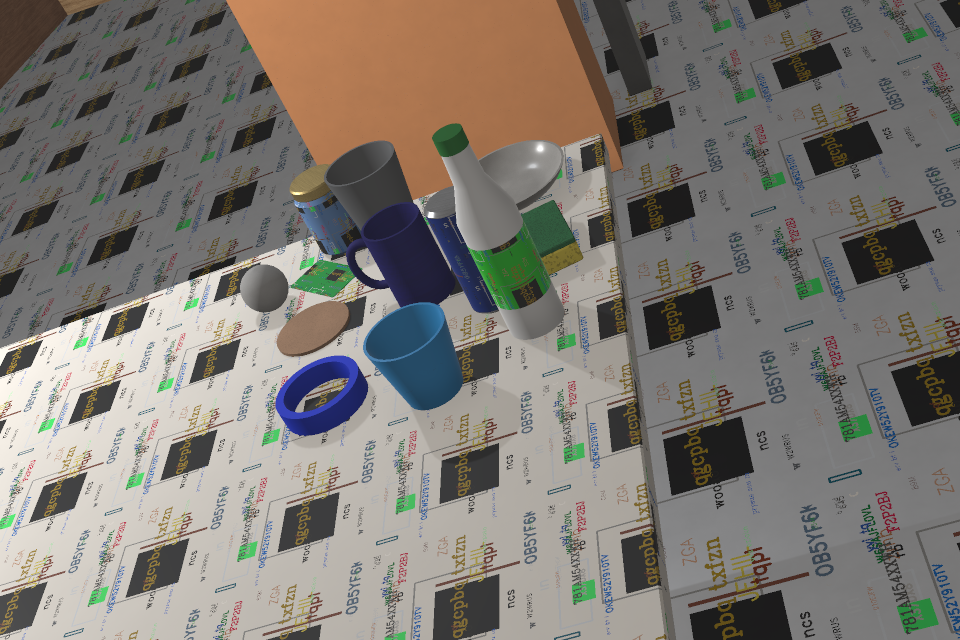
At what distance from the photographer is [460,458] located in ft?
4.080

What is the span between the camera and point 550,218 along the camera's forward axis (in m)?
1.452

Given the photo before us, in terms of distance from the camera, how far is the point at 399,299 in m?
1.471

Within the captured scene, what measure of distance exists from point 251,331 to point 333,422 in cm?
27.0

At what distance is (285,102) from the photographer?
105.79 inches

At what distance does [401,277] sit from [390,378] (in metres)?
0.176

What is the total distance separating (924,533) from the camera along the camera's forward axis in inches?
68.83

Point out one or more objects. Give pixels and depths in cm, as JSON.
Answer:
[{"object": "card", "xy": [325, 278], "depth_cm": 160.9}, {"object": "jar", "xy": [323, 212], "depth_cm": 159.9}]

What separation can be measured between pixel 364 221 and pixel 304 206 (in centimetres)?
8.6

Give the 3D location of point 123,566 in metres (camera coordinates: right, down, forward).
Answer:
(-0.350, 0.242, 1.321)

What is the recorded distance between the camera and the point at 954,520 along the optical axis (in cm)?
174.5

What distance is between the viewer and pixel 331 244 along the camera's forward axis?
1.626 meters

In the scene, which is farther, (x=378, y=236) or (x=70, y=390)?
(x=70, y=390)

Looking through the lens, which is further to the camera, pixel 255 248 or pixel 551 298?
pixel 255 248

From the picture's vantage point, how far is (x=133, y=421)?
1.530 meters

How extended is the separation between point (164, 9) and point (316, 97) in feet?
8.413

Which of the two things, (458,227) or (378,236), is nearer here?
(458,227)

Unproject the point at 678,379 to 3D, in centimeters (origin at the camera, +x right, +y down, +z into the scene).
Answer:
(32.2, 9.7, 218.3)
